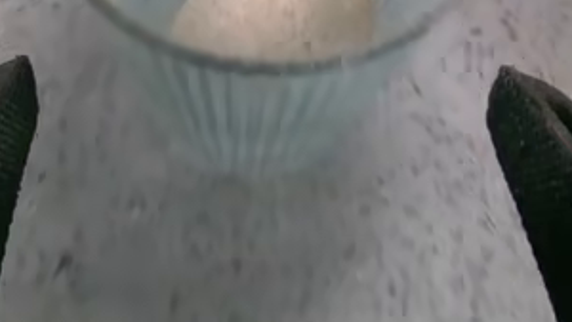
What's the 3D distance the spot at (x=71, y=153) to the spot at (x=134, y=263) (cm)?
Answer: 4.3
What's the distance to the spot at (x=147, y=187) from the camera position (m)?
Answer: 0.202
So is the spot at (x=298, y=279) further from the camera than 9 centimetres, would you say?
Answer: yes
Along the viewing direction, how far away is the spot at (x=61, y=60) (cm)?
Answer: 21.2
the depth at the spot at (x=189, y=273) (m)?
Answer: 0.196
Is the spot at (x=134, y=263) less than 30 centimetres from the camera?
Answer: yes
